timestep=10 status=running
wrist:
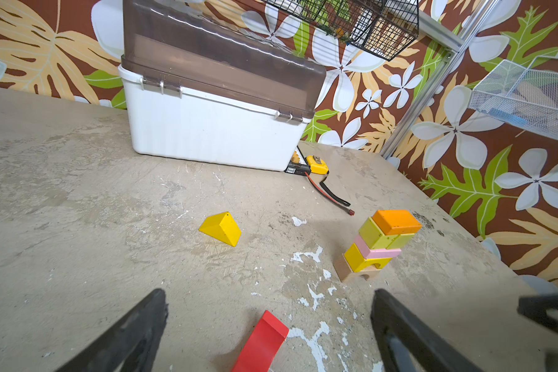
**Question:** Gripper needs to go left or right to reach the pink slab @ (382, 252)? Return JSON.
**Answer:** {"estimate": "right"}

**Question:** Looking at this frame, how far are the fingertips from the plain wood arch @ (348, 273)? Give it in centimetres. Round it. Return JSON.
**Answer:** {"estimate_cm": 25}

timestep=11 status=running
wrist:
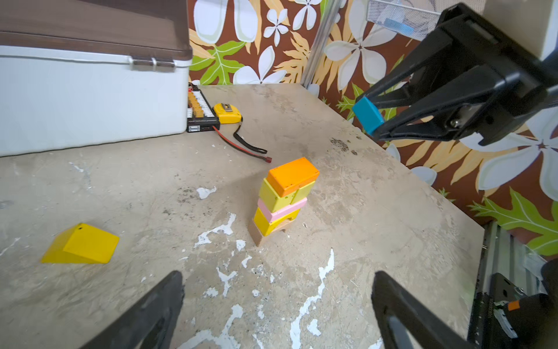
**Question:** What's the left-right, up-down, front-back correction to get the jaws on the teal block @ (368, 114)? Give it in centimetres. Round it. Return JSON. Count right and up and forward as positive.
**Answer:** {"right_cm": 8, "up_cm": 5, "forward_cm": 11}

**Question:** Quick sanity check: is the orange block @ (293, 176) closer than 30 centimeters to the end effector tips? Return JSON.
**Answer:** {"estimate": true}

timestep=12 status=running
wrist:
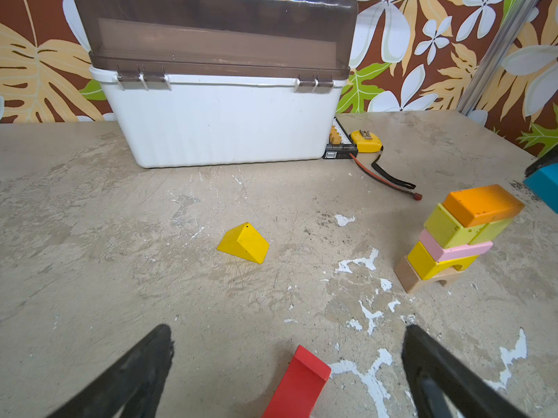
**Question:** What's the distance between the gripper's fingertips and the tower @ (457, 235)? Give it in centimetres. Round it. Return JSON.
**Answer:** {"estimate_cm": 19}

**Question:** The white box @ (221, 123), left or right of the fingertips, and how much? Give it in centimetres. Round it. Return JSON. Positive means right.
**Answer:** {"right_cm": -9}

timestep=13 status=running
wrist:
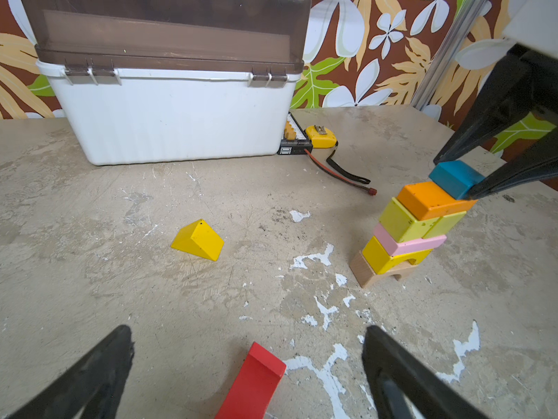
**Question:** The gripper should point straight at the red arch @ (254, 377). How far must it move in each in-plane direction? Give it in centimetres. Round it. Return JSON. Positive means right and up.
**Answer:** {"right_cm": 1, "up_cm": -11}

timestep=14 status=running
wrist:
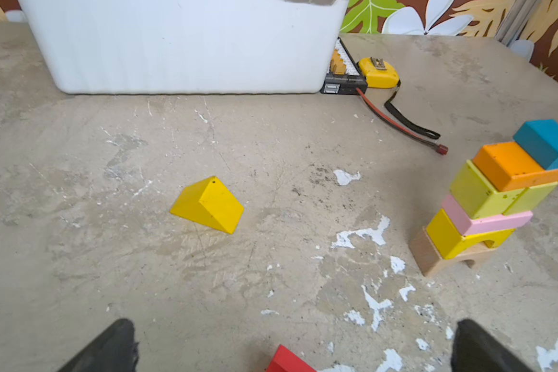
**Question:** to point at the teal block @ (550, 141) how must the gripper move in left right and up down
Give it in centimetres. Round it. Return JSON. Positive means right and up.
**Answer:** {"right_cm": 17, "up_cm": 0}

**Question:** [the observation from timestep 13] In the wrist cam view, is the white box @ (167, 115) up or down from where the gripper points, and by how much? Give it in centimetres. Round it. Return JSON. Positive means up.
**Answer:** {"up_cm": 5}

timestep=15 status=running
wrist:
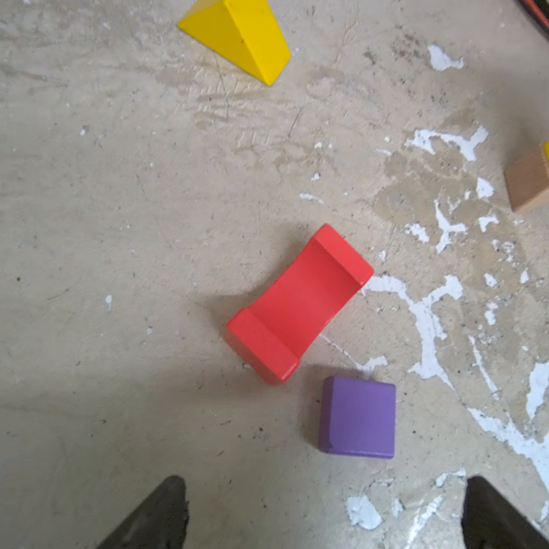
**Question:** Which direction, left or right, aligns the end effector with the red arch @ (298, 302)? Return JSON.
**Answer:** {"estimate": "left"}

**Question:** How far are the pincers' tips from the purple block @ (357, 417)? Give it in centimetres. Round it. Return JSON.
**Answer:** {"estimate_cm": 5}

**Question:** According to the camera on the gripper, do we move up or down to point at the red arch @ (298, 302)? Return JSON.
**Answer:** {"estimate": "up"}

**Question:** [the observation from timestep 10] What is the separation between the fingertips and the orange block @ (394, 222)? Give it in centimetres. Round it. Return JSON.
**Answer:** {"estimate_cm": 23}

